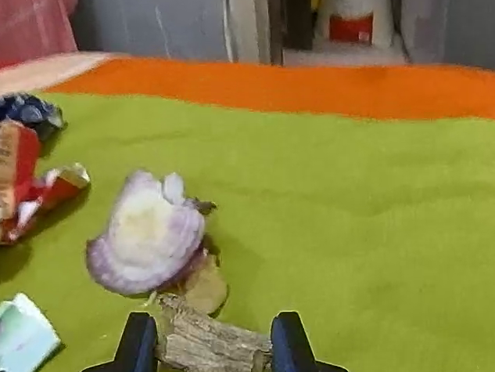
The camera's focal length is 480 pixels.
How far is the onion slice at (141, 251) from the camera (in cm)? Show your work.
True size ≈ 4.9 cm
Edges: (117, 293), (183, 183)
Size in the image = √((183 - 117)² + (293 - 183)²) = 128 px
Distance = focal length × true size / size in the image = 480 × 4.9 / 128 = 18.4 cm
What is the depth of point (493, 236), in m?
0.15
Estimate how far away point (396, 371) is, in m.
0.12
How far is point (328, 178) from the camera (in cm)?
19.5
